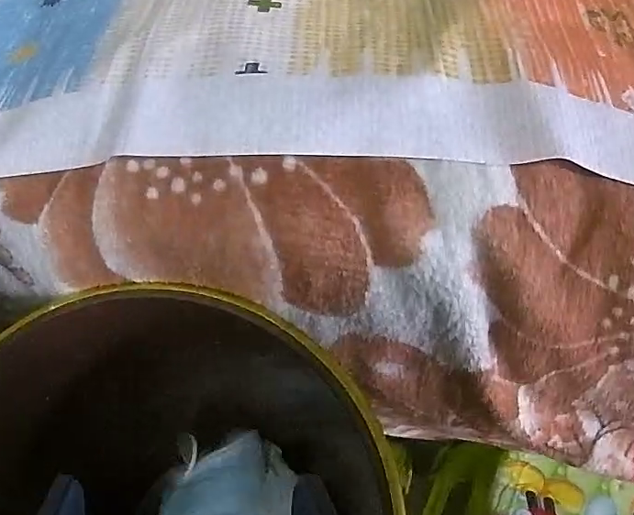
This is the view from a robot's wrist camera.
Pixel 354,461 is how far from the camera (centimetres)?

22.6 centimetres.

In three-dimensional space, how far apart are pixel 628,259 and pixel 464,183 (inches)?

3.0 inches.

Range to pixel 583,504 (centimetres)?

41.9 centimetres.

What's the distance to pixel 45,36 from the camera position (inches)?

11.3 inches.

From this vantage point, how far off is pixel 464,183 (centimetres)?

21.5 centimetres.

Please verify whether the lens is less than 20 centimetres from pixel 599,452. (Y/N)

N.

